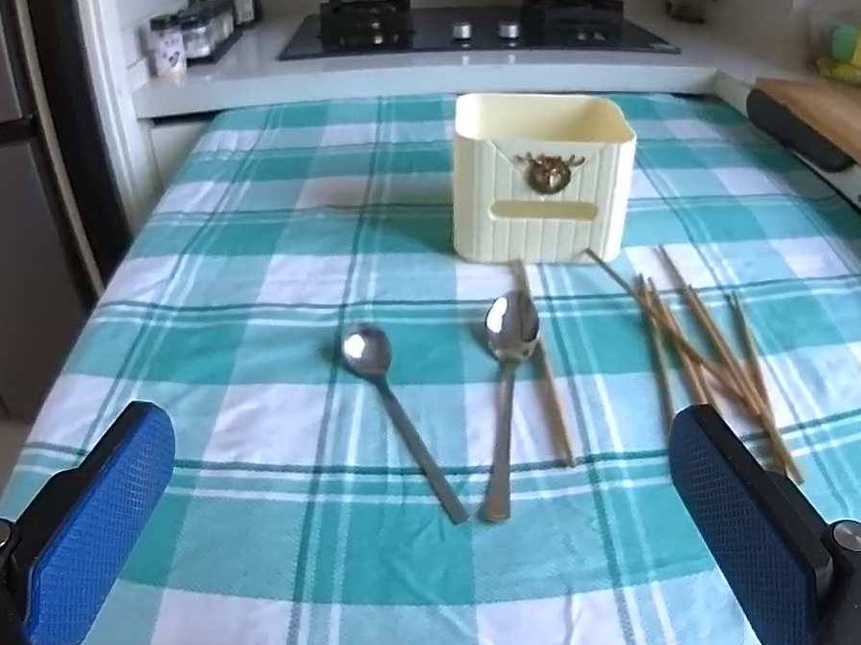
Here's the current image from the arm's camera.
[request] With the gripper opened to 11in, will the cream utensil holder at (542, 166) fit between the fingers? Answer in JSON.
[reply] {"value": true}
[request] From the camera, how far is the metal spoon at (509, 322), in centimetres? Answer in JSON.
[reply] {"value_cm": 45.7}
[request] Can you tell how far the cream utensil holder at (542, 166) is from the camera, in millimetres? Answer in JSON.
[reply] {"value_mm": 492}
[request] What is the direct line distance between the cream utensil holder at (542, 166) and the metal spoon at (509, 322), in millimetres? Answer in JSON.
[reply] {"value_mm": 136}
